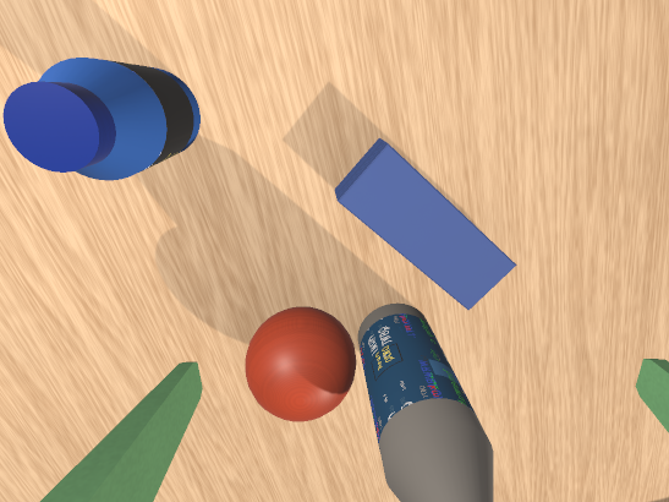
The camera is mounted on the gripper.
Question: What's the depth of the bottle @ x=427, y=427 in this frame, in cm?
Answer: approximately 18.5 cm

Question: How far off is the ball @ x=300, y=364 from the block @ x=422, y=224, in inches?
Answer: approximately 4.3 in

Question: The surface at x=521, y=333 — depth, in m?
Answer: approximately 0.309 m

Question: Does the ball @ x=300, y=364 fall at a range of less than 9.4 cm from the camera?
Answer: no

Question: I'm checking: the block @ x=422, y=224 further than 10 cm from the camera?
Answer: yes

